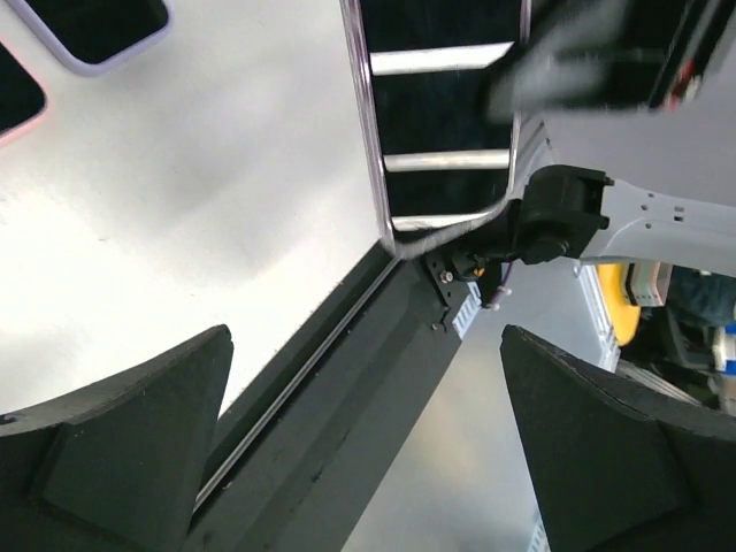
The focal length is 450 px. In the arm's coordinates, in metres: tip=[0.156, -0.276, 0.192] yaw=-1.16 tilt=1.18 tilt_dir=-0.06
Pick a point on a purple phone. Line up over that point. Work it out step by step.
Purple phone: at (93, 35)
Going straight down, the gripper lands at: (146, 328)
Offset right in the picture: about -0.040 m
Offset up in the picture: about 0.161 m
Picture right, in the arm's axes = (cos(yaw), sin(yaw)) = (cos(-1.16), sin(-1.16)) = (0.399, -0.917)
Picture up, in the arm's axes = (-sin(yaw), cos(yaw)) = (0.917, 0.399)
Move = offset right * picture right + offset up * picture up = -0.040 * (0.399, -0.917) + 0.161 * (0.917, 0.399) = (0.132, 0.101) m
Target = tip + move = (0.156, -0.276) + (0.132, 0.101) = (0.288, -0.175) m
Distance to move = sqrt(0.132^2 + 0.101^2) = 0.166 m
Lined up before moving (within 0.02 m)? 0.166 >= 0.02, so no
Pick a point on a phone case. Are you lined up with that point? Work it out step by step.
Phone case: at (85, 68)
Going straight down, the gripper lands at: (146, 328)
Offset right in the picture: about -0.042 m
Offset up in the picture: about 0.142 m
Picture right, in the arm's axes = (cos(yaw), sin(yaw)) = (cos(-1.16), sin(-1.16)) = (0.399, -0.917)
Picture up, in the arm's axes = (-sin(yaw), cos(yaw)) = (0.917, 0.399)
Move = offset right * picture right + offset up * picture up = -0.042 * (0.399, -0.917) + 0.142 * (0.917, 0.399) = (0.113, 0.095) m
Target = tip + move = (0.156, -0.276) + (0.113, 0.095) = (0.269, -0.181) m
Distance to move = sqrt(0.113^2 + 0.095^2) = 0.148 m
Lined up (within 0.02 m)? 0.148 >= 0.02, so no
